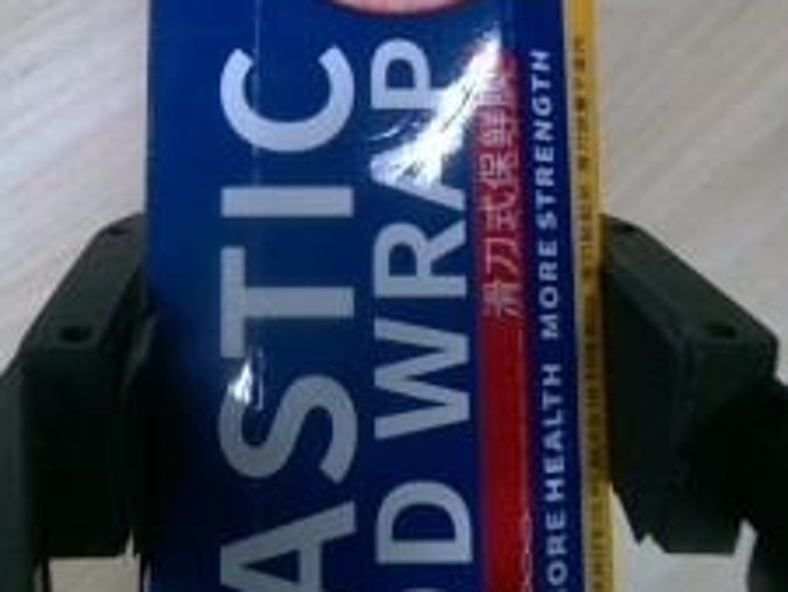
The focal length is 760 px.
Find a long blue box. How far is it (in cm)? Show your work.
Pixel: (362, 232)
Edge pixels: (145, 217), (597, 217)
Apparent size = 597 - 145 = 452 px
Physical size ≈ 5.2 cm
Depth = focal length * physical size / apparent size = 760 * 5.2 / 452 = 8.7 cm
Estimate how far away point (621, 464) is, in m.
0.084
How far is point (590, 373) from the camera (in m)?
0.086
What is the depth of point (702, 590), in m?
0.203
